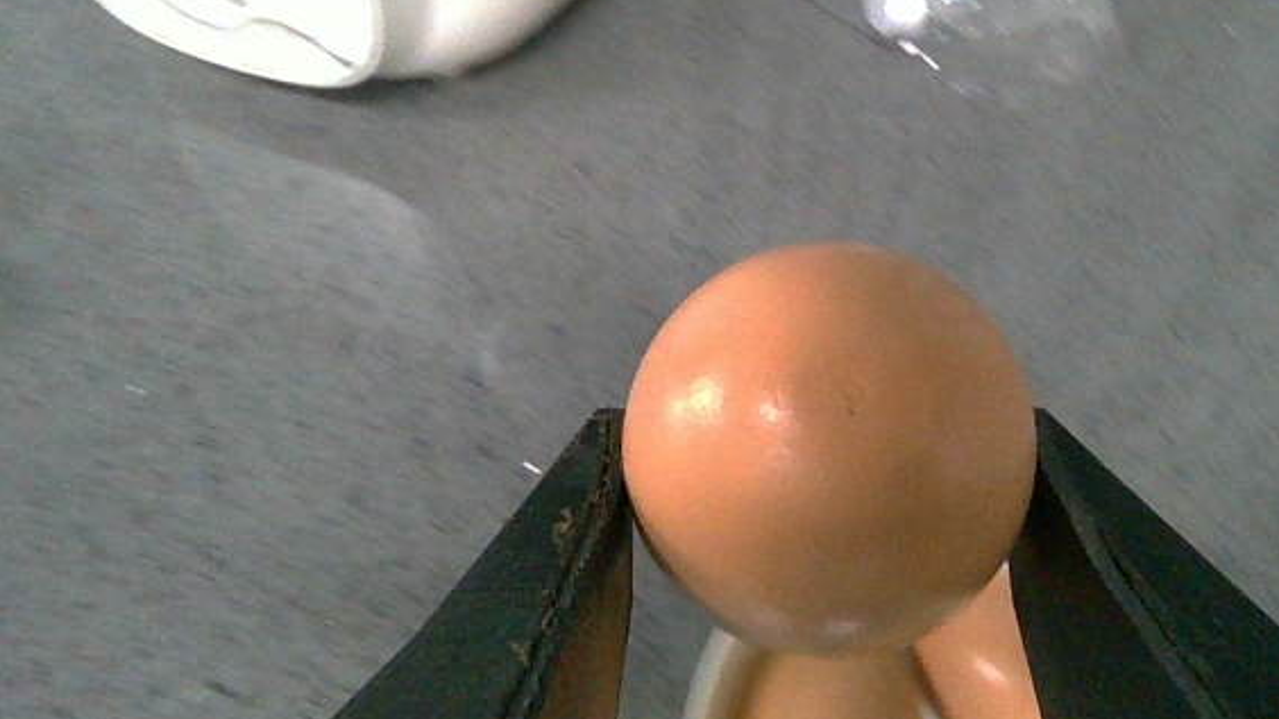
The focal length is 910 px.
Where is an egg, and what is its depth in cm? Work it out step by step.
Pixel: (831, 425)
Endpoints: (829, 243), (829, 652)
Apparent span = 652 − 243 = 409 px
Physical span ≈ 4.0 cm
Depth = focal length × physical span / apparent span = 910 × 4.0 / 409 = 8.9 cm
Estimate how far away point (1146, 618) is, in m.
0.069
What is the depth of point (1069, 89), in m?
0.386
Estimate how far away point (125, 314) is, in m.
0.296
